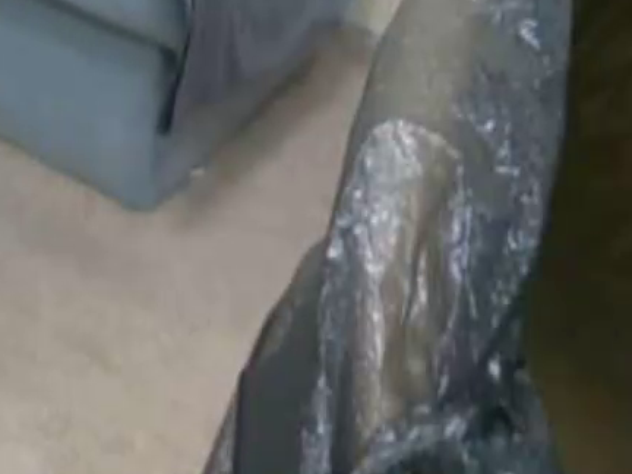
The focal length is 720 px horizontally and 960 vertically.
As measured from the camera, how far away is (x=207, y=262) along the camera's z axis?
0.842 metres

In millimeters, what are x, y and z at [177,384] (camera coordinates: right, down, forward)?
(-135, 108, 694)

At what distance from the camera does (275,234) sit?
91.8 cm

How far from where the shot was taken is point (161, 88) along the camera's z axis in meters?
0.779

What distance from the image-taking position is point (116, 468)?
0.605m

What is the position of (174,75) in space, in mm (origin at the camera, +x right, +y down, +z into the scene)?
(-147, -125, 760)

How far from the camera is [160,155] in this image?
832mm

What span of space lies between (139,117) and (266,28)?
0.656ft

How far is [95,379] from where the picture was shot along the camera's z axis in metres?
0.668

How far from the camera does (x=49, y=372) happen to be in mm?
659

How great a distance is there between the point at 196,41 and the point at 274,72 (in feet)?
0.941

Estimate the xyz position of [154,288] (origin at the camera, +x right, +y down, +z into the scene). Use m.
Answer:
(-0.178, 0.043, 0.787)

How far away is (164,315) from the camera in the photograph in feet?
2.492

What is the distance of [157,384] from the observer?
0.687 meters
